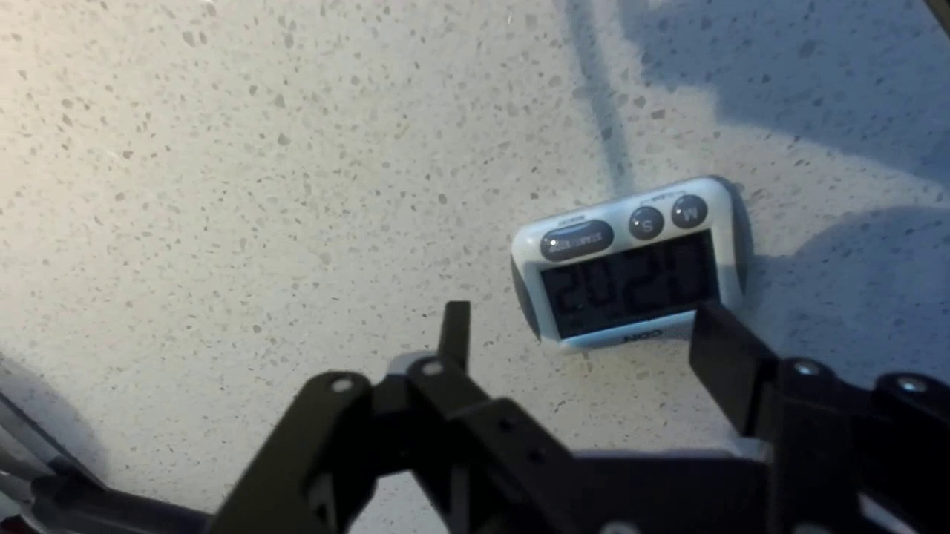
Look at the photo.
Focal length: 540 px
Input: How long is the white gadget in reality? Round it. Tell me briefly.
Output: About 9 centimetres, I think.
